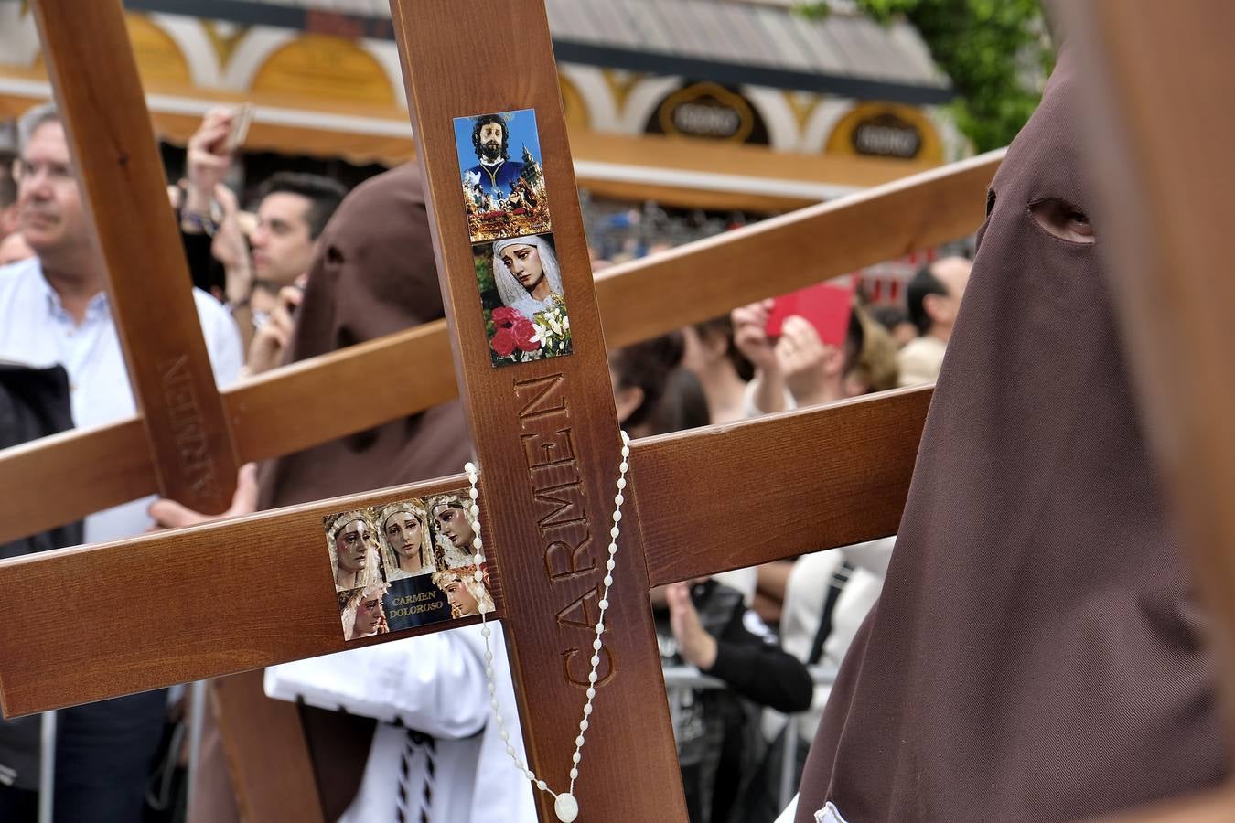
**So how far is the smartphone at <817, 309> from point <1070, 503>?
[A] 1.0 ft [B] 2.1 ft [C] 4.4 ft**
[C]

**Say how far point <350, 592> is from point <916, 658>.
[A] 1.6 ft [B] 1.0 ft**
[A]

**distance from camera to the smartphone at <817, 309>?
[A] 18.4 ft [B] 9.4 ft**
[B]

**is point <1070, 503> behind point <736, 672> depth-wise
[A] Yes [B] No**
[B]

